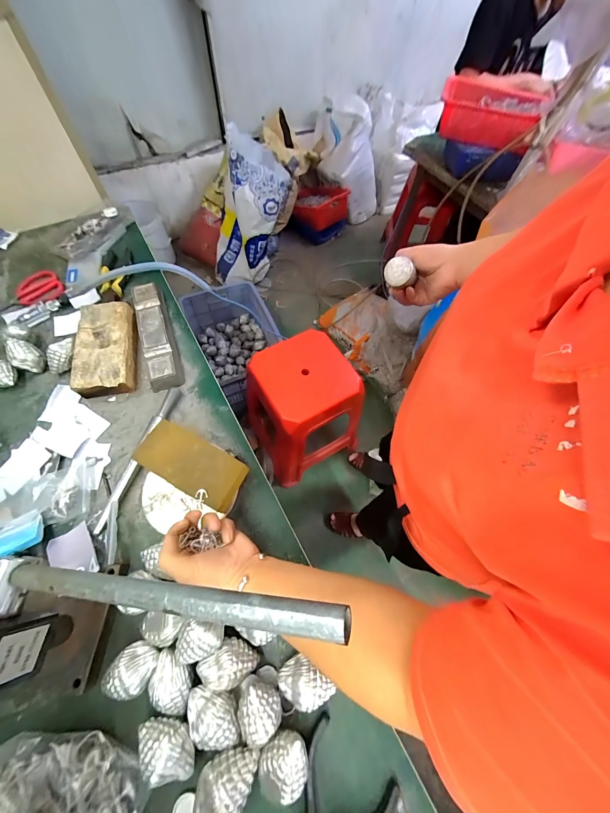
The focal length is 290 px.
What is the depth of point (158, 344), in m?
0.555
